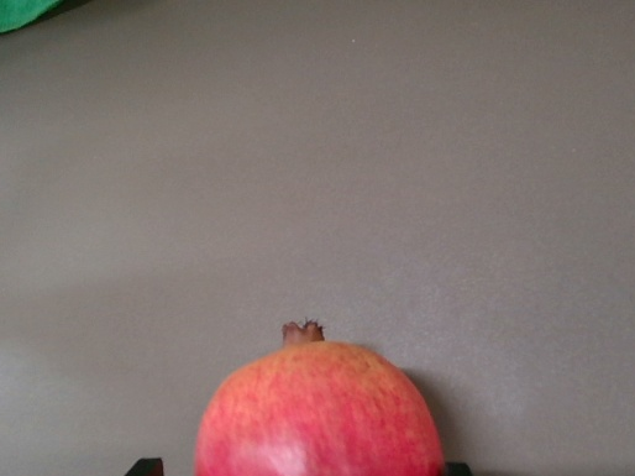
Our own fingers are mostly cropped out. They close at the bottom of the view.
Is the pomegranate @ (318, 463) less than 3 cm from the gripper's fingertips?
No
